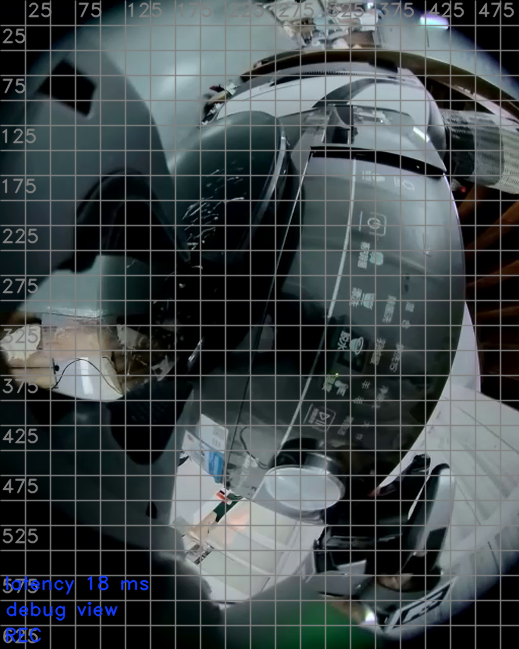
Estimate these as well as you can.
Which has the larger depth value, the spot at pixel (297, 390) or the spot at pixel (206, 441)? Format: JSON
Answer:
{"result": "spot at pixel (206, 441)"}
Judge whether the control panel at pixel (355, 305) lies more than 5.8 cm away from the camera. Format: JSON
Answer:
{"result": true}
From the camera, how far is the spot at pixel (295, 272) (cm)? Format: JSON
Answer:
{"result_cm": 10.4}
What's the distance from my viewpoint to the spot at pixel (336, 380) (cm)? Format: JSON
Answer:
{"result_cm": 9.1}
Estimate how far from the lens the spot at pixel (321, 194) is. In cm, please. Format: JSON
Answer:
{"result_cm": 9.7}
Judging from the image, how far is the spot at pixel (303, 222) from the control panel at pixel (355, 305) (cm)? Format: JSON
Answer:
{"result_cm": 7.3}
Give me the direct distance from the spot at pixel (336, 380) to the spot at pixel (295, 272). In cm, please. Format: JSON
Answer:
{"result_cm": 7.9}
